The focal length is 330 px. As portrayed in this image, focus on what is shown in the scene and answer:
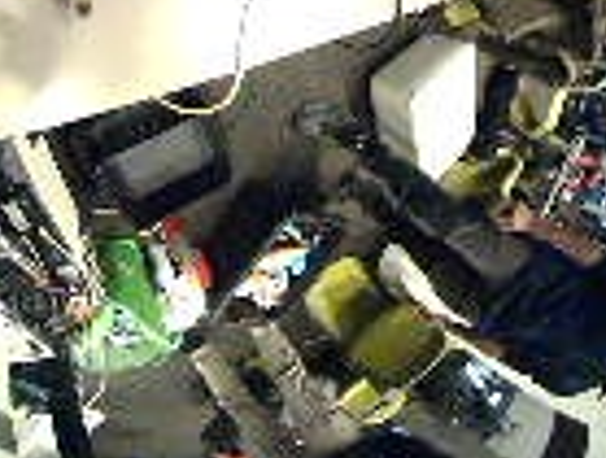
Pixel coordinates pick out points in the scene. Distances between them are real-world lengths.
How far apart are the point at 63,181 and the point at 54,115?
2.390 ft

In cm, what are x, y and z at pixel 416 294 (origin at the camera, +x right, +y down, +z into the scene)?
(66.6, 43.8, 214.6)

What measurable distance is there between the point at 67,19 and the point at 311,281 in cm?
137.0

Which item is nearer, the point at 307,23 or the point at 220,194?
the point at 307,23

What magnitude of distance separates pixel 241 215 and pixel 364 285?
1.189 m

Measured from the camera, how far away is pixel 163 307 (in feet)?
4.125

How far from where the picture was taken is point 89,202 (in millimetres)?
997

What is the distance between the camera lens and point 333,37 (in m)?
0.364

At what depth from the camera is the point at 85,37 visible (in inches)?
8.29

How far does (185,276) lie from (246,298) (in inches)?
10.99

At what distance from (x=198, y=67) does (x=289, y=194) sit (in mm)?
1246

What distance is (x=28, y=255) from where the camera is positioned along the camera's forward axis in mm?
642

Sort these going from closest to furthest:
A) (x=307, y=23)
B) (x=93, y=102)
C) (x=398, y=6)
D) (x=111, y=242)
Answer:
(x=93, y=102) → (x=307, y=23) → (x=398, y=6) → (x=111, y=242)

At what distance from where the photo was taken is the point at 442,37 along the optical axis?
1340 millimetres

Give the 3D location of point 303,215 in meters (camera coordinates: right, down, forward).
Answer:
(0.000, -0.043, 1.187)

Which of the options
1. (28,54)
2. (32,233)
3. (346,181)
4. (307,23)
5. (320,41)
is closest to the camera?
(28,54)

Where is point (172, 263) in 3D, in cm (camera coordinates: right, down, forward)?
(-47.8, 16.3, 129.5)

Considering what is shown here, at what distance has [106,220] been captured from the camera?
3.668 feet

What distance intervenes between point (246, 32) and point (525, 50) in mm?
1628

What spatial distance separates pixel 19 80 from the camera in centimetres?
20.5

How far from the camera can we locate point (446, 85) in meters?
1.273

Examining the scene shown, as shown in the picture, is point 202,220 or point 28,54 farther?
point 202,220
